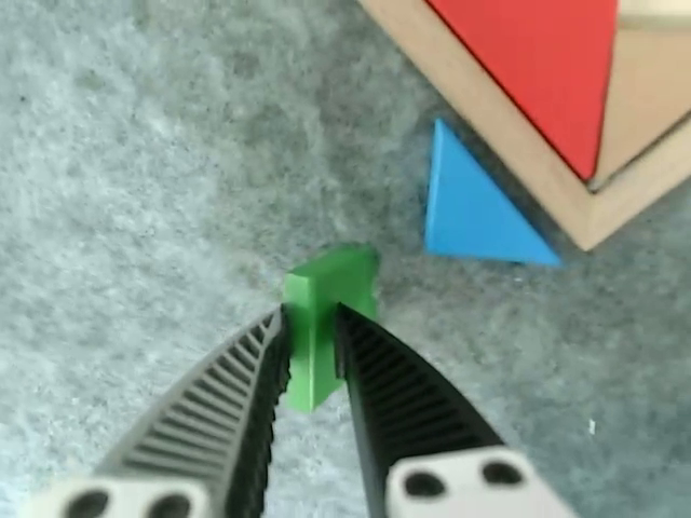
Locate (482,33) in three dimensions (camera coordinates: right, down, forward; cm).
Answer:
(3.3, -5.0, 11.2)

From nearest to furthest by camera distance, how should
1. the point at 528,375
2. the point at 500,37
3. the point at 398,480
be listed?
1. the point at 398,480
2. the point at 500,37
3. the point at 528,375

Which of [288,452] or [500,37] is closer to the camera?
[500,37]

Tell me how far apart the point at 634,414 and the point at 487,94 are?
0.365 ft

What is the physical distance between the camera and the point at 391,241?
0.139 meters

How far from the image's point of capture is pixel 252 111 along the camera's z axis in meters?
0.127

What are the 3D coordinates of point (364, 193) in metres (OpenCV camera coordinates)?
(0.008, -0.017, 0.134)

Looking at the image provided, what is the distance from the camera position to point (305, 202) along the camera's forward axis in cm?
13.6

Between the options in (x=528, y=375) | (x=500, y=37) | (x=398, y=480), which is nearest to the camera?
(x=398, y=480)

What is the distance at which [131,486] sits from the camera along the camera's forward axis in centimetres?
7.2

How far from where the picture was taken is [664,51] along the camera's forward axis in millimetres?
112

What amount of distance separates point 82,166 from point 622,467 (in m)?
0.192

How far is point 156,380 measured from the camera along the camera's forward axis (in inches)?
6.14

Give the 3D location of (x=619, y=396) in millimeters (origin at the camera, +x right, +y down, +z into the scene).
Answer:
(87, 44, 152)

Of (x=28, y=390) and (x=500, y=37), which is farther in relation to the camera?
(x=28, y=390)

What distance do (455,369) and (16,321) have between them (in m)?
0.137

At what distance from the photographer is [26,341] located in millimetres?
156

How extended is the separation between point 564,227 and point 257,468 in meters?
0.096

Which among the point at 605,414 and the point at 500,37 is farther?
the point at 605,414

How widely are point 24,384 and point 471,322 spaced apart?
14.6cm

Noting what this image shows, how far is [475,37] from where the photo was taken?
0.368ft

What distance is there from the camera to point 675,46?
111 mm

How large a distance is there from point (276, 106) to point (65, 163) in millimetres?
61
